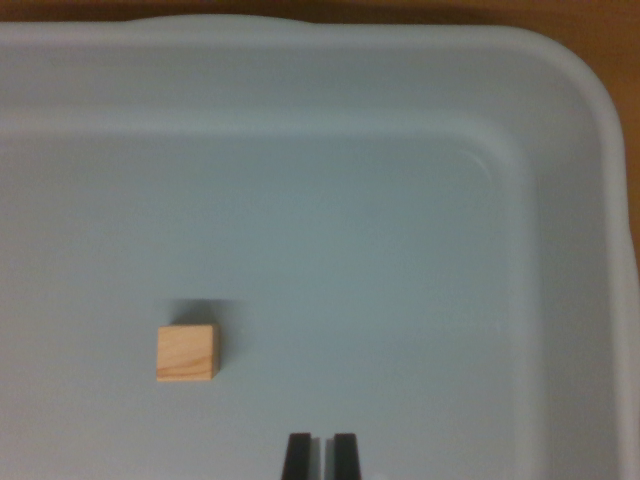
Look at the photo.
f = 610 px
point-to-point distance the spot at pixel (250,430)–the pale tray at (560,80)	15.1 inches
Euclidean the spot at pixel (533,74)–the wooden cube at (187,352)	13.9 inches
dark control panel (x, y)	no dark control panel in view
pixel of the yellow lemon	not in the image
